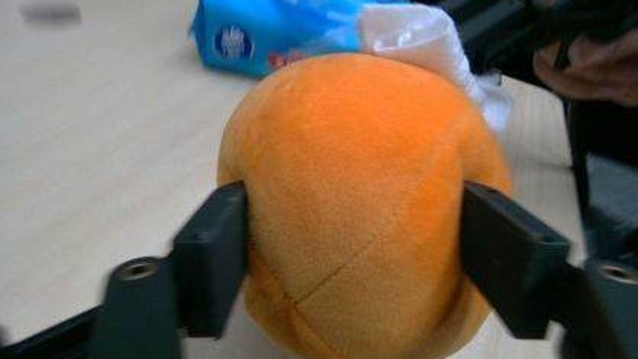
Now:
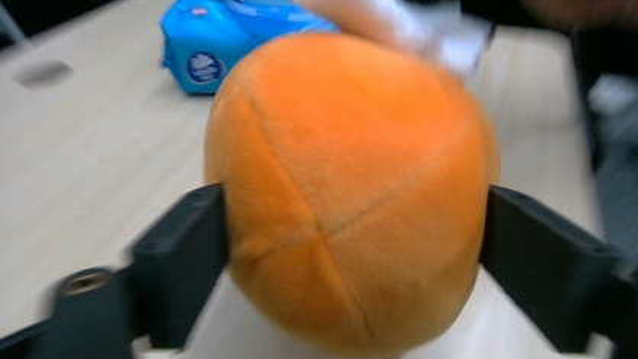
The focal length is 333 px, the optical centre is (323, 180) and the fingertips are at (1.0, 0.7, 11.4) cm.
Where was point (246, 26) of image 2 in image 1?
[286, 12]
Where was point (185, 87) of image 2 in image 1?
[208, 60]
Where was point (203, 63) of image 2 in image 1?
[233, 36]
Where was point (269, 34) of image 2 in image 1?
[308, 26]
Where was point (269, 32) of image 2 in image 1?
[308, 24]
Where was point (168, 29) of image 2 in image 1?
out of view
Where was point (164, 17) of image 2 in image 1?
out of view
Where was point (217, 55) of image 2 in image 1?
[250, 33]
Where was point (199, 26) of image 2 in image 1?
[238, 2]
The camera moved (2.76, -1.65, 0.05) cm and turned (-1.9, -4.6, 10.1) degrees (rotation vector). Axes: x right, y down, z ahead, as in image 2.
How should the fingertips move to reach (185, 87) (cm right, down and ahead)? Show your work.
In image 1: (208, 60)
Lens distortion: small
With the camera's turn undone = (208, 60) rotated by (1.9, 4.6, -10.1) degrees = (216, 70)
Disparity in x = 216 - 185 = 31 px
Pixels from centre = 216 - 323 = -107 px
Depth = (focal length · move right - pixels from centre · move ahead) / disparity = (333 · 2.76 - (-107) · 0.05) / 31 = (919.08 - (-5.35)) / 31 = 924.43 / 31 = 29.8 cm
Right of the camera ≈ -12.5 cm
Down from the camera ≈ -8.4 cm
From the fingertips = (right, down, depth) - fingertips = (-12.5, -8.4, 29.8) - (1.0, 0.7, 11.4) = (-13.5, -9.1, 18.4) cm
Between the fingers? no
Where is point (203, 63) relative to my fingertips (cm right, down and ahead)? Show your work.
In image 1: (233, 36)
Lens distortion: small
With the camera's turn undone = (233, 36) rotated by (1.9, 4.6, -10.1) degrees = (236, 42)
Disparity in x = 236 - 203 = 33 px
Pixels from centre = 236 - 323 = -87 px
Depth = (focal length · move right - pixels from centre · move ahead) / disparity = (333 · 2.76 - (-87) · 0.05) / 33 = (919.08 - (-4.35)) / 33 = 923.43 / 33 = 28.0 cm
Right of the camera = (x - centre x) · depth / focal length = (203 - 323) · 28.0 / 333 = -10.1 cm
Down from the camera = (y - centre y) · depth / focal length = (63 - 180) · 28.0 / 333 = -9.8 cm
From the fingertips = (right, down, depth) - fingertips = (-10.1, -9.8, 28.0) - (1.0, 0.7, 11.4) = (-11.1, -10.5, 16.6) cm
Between the fingers? no
